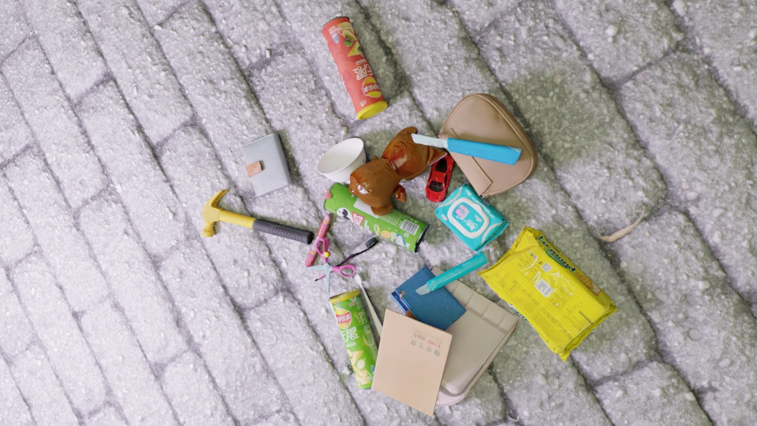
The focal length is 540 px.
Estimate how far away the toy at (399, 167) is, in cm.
114.0
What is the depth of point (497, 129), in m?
1.045
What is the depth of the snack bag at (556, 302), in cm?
109.4
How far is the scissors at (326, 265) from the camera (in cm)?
125.8
